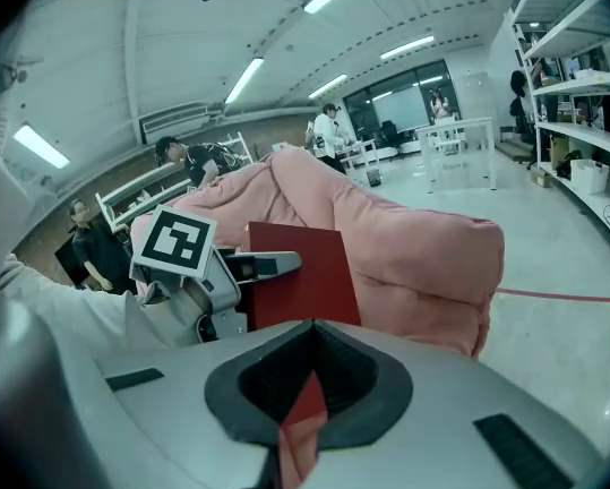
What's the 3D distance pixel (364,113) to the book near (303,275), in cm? ~581.0 centimeters
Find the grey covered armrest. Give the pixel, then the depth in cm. No grey covered armrest in view, so I can't say.
